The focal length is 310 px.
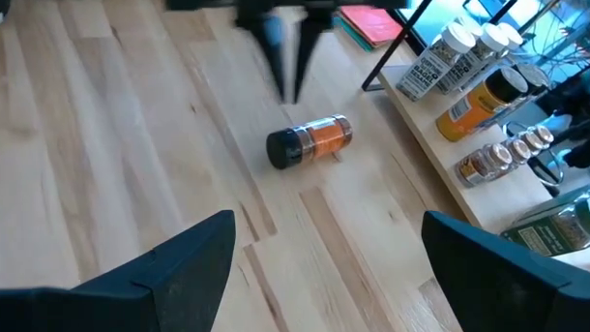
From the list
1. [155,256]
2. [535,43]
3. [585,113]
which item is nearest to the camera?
[155,256]

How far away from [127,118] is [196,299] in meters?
0.317

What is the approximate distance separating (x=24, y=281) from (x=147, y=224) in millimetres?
94

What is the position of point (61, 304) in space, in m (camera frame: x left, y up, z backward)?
(0.030, -0.018, -0.040)

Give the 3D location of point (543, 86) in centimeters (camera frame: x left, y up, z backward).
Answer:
(-34.4, 11.0, -42.5)

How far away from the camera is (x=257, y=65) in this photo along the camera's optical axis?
0.454 metres

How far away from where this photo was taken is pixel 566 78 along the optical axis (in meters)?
2.602

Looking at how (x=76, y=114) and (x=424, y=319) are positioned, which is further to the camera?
(x=424, y=319)

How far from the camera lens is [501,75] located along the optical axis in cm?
38.3

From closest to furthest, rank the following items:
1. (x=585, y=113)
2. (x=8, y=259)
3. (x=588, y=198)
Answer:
(x=8, y=259)
(x=588, y=198)
(x=585, y=113)

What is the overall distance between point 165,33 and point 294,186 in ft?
0.881

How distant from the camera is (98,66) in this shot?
0.358 metres

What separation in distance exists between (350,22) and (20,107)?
0.505 m

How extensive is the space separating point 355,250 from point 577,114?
10.381ft

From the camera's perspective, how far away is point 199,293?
0.078 meters

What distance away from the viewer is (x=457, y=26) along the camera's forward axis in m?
0.405

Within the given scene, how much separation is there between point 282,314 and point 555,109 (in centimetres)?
329.0

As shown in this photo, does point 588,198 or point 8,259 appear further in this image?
point 588,198

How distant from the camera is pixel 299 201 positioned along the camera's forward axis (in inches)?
14.43

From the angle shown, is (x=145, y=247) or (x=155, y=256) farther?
(x=145, y=247)

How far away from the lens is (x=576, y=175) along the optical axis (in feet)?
7.643

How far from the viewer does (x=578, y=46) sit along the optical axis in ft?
8.576

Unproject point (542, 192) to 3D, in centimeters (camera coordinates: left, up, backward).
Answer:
(-39.0, -4.1, -48.1)
